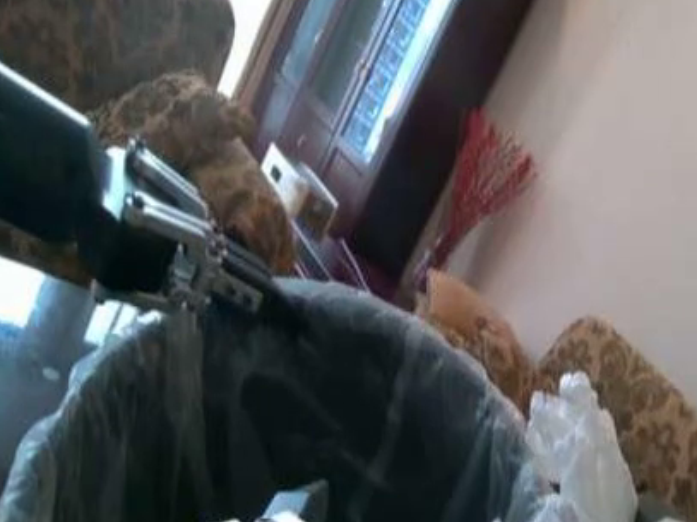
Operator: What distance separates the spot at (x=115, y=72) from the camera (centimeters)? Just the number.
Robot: 187.8
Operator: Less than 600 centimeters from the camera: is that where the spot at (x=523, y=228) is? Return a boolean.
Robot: true
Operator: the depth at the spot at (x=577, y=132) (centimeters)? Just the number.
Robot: 249.9
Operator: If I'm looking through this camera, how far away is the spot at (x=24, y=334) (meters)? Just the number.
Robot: 0.850
